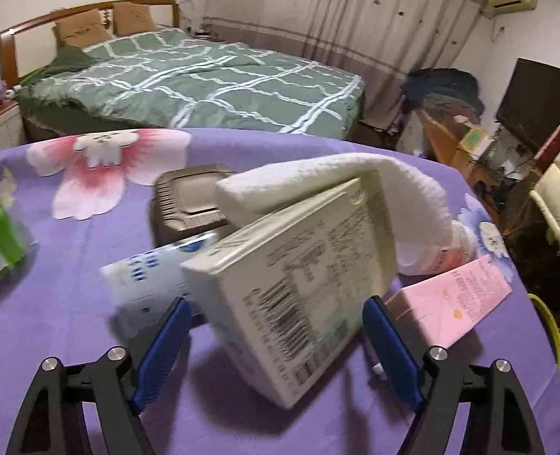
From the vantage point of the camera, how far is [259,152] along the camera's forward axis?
220 mm

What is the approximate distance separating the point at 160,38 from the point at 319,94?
163.3 cm

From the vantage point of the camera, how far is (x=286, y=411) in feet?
0.342

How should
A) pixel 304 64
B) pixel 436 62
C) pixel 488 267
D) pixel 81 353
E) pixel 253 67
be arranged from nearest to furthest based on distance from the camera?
pixel 81 353
pixel 488 267
pixel 253 67
pixel 304 64
pixel 436 62

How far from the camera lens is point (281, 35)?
2.389 meters

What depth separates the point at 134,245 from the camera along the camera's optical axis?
148mm

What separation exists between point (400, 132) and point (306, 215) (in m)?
2.694

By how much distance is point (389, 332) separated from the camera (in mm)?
82

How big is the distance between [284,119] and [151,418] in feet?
2.530

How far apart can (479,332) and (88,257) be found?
31.1cm

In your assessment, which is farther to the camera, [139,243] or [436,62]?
[436,62]

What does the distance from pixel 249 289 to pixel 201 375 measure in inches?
2.65

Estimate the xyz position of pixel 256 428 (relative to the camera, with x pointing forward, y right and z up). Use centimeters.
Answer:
(9.5, -1.1, -9.6)

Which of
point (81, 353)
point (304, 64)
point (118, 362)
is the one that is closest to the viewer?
point (118, 362)

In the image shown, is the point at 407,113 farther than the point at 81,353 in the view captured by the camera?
Yes

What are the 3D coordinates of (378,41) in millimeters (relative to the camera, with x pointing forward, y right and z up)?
(2110, 1080, 2034)

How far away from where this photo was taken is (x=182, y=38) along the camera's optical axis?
174.0 centimetres

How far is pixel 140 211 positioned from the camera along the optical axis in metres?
0.167

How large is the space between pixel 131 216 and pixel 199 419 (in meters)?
0.140

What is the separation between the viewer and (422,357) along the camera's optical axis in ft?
0.218

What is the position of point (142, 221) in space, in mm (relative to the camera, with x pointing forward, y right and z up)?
(161, -96, 5)

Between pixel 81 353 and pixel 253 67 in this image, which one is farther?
pixel 253 67

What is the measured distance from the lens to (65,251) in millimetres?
128
